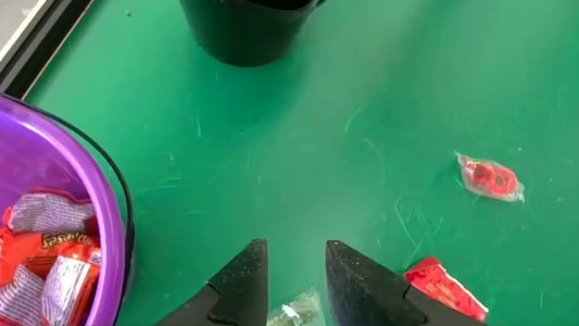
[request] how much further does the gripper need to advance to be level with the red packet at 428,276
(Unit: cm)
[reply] 16.0 cm
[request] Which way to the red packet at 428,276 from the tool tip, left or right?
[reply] right
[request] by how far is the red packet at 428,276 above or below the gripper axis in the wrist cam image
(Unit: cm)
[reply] 11.3 cm down
